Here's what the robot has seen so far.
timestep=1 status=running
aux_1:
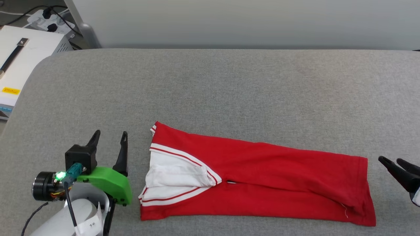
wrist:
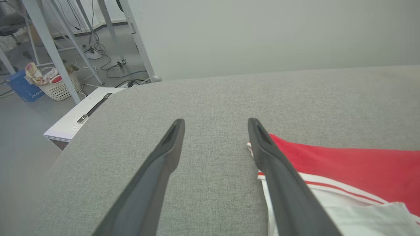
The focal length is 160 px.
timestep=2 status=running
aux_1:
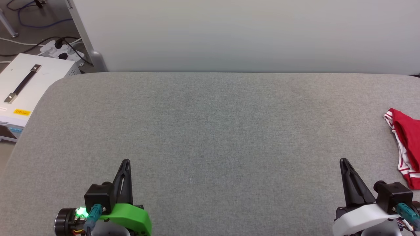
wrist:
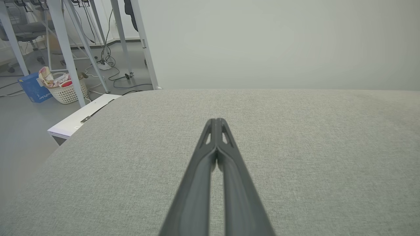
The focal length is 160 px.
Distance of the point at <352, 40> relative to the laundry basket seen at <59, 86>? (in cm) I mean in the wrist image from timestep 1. I get 164.3 centimetres.
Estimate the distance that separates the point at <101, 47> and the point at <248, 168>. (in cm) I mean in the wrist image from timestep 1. It comes to 229.7 centimetres.
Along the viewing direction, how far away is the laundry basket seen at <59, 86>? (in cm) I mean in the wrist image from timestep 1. About 108.1 centimetres from the camera.
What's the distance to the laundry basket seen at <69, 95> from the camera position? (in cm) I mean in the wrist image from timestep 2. I'd say 118.4 centimetres.
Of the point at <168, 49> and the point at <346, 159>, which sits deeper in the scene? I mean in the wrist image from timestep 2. The point at <168, 49> is deeper.
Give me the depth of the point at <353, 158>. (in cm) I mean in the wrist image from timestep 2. 24.0 centimetres, roughly.
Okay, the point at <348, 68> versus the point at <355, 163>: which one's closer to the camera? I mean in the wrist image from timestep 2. Should be the point at <355, 163>.
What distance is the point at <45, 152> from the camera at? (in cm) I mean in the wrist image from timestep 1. The camera is 81.2 centimetres from the point at <45, 152>.
